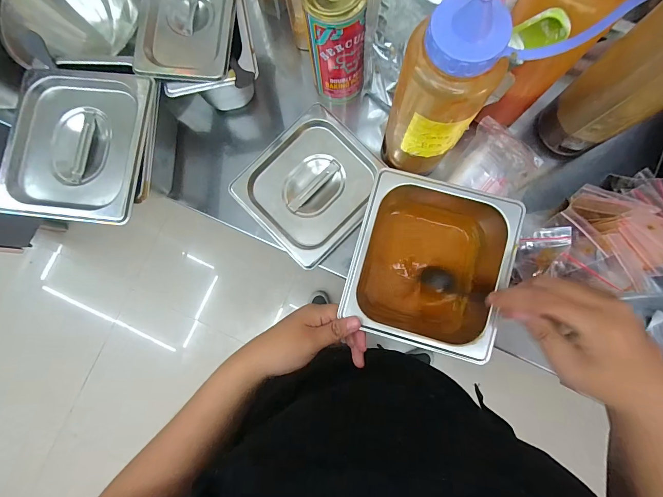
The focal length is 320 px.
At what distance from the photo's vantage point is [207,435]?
0.29 m

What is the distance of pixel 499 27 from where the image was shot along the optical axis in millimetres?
236

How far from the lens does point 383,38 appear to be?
0.36 m

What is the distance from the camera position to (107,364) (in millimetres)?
1482

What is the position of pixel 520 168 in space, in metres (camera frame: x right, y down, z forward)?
(0.250, -0.106, 0.429)

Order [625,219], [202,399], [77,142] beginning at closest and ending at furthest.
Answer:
[202,399]
[625,219]
[77,142]

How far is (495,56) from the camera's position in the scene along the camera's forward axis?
9.32 inches

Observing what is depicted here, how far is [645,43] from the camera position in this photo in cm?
28.9

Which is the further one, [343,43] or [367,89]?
[367,89]

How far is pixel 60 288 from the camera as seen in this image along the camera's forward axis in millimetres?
1362

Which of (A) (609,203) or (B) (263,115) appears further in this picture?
(B) (263,115)

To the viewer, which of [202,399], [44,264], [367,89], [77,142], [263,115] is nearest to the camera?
[202,399]

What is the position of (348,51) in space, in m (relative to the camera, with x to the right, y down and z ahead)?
(0.020, -0.231, 0.379)

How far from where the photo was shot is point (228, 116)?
0.49 m

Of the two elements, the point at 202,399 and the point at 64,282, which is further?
the point at 64,282

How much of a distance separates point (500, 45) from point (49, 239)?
5.252 feet

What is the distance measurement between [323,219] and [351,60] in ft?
0.65

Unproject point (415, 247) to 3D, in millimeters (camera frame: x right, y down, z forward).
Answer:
(112, -2, 432)

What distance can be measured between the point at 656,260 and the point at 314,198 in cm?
38.7

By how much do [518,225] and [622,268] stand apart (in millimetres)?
130

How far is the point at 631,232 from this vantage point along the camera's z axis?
339mm

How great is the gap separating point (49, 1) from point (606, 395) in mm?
729

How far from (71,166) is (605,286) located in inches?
24.49
